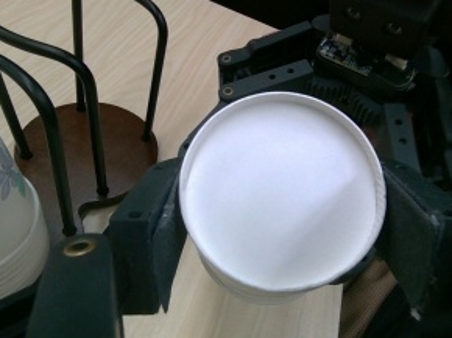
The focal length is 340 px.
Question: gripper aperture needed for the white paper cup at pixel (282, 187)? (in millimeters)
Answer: About 49 mm, judging by the image.

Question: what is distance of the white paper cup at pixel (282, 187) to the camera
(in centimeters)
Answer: Somewhere near 8 cm.

